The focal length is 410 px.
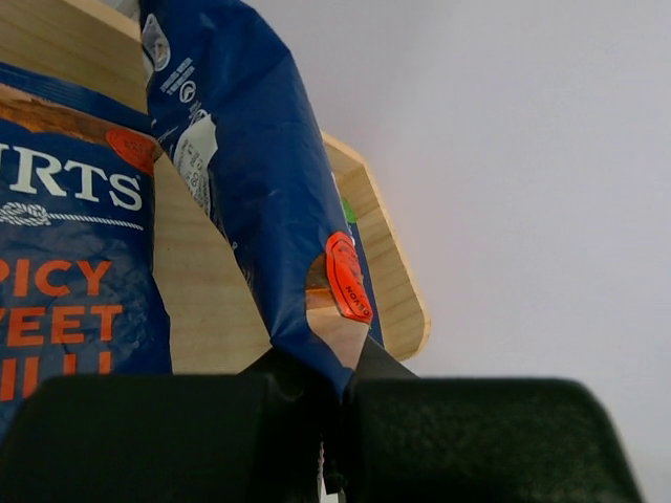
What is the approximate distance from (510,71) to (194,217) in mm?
311

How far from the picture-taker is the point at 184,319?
221 mm

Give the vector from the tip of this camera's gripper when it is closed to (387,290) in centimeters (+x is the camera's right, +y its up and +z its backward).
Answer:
(4.8, -1.4, -22.9)

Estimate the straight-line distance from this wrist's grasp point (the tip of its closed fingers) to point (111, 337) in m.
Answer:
0.082

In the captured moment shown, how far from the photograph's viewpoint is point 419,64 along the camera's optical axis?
1.305 feet

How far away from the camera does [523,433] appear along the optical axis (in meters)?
0.031

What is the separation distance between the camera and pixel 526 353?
0.455m

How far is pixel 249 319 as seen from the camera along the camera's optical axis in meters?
0.255

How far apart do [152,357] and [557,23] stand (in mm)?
404

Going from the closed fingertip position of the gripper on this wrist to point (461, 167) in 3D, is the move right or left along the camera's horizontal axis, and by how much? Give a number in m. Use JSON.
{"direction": "right", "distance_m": 0.129}

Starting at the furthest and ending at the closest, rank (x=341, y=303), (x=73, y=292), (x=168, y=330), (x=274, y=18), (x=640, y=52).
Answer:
(x=274, y=18)
(x=640, y=52)
(x=168, y=330)
(x=73, y=292)
(x=341, y=303)

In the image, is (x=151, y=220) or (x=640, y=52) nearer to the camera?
(x=151, y=220)

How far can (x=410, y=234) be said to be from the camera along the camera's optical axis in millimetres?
456

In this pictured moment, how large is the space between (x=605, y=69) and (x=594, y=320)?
0.785ft

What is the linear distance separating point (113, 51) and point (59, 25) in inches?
0.99

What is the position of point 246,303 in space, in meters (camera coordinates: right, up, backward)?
(-0.057, -0.031, -0.260)

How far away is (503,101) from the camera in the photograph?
15.07 inches

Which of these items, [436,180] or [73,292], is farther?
[436,180]

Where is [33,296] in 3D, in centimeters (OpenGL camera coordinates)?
(-10.5, -1.4, -13.9)

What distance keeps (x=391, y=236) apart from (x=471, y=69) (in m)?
0.175

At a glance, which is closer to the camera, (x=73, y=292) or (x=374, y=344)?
(x=374, y=344)

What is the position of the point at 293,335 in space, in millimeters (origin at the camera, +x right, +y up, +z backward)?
(-9, -16, -82)

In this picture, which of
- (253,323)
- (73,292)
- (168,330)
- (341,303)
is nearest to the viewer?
(341,303)

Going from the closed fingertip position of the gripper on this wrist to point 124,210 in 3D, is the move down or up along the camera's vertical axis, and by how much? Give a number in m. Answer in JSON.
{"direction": "up", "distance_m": 0.038}

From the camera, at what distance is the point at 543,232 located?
0.407 metres

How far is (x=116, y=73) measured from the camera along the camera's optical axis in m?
0.221

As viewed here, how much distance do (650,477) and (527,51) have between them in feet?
1.570
